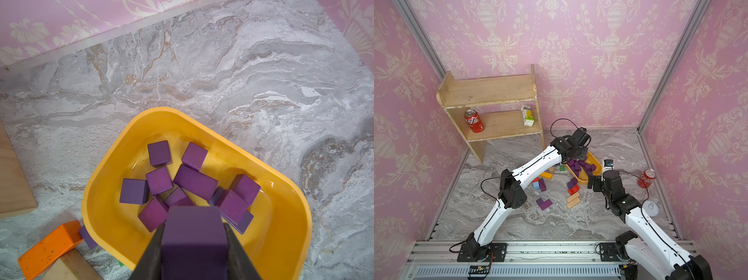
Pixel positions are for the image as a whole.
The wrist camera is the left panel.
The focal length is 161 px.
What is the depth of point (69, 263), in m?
0.198
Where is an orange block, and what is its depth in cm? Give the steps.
Pixel: (49, 249)
Opposite edges: (43, 239), (58, 258)
Span in the image = √((58 − 43)² + (258 − 239)²) = 24 px
Actual span ≈ 2.9 cm
Distance from the camera = focal length × actual span / span in the image = 161 × 2.9 / 24 = 19.5 cm
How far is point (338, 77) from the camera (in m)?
0.305
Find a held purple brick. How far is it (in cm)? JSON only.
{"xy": [193, 236], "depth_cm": 7.4}
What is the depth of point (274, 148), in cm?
26.8
